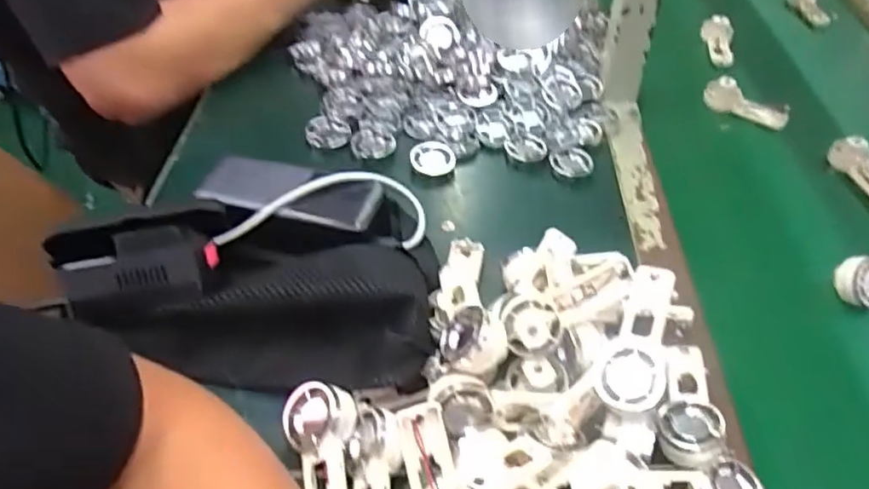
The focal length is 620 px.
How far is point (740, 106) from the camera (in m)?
0.677
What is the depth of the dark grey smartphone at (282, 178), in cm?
46.3
